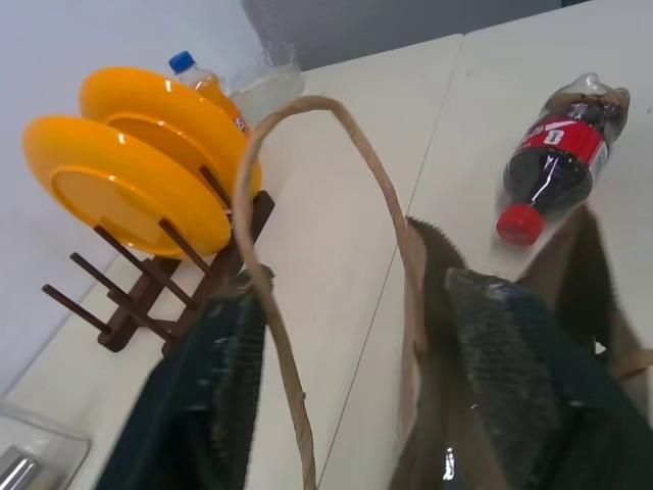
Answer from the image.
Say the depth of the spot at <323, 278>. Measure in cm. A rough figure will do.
Around 36 centimetres.

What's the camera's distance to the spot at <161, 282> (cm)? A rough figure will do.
Around 35 centimetres.

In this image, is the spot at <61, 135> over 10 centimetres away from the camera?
Yes.

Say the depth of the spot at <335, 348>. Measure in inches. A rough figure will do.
Around 12 inches.

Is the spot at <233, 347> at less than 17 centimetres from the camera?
Yes.

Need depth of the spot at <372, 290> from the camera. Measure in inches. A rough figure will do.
Around 13 inches.

